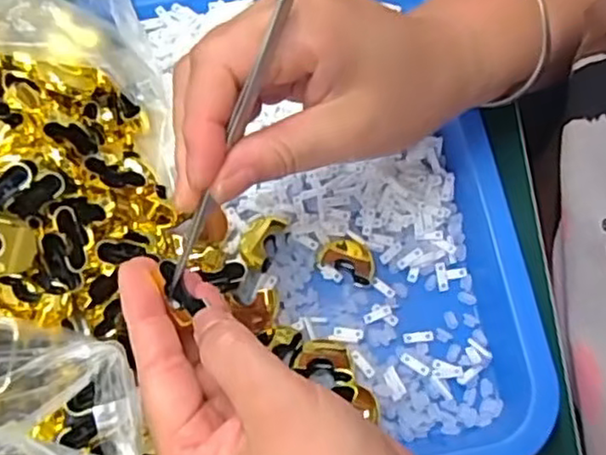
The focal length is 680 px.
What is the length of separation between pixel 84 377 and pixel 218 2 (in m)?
0.220

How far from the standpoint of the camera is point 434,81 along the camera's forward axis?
262 mm

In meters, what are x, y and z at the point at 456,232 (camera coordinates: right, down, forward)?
(0.078, 0.002, 0.343)

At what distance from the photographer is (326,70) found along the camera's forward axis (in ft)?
0.798

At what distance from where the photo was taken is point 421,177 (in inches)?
13.66

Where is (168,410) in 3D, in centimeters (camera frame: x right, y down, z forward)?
(-4.9, 6.7, 24.8)

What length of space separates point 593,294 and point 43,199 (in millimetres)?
244

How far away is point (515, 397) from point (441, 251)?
0.078 metres

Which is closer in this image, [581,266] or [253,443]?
[253,443]

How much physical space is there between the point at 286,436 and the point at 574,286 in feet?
0.454

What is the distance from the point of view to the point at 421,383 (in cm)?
32.0

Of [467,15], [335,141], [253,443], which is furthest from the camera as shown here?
[467,15]

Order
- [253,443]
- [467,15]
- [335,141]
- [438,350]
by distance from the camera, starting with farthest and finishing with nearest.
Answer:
[438,350] → [467,15] → [335,141] → [253,443]

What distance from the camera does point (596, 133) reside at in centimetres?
28.0

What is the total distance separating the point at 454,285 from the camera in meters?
0.338

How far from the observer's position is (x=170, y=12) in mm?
384

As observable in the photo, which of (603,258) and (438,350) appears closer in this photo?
(603,258)

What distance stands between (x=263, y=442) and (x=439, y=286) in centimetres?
14.4

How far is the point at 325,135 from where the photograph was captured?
254 mm

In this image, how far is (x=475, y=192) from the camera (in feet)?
1.141

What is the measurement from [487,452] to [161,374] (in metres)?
0.142

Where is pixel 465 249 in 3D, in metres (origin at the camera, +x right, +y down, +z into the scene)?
(0.083, 0.011, 0.343)

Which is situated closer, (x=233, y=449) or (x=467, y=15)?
(x=233, y=449)
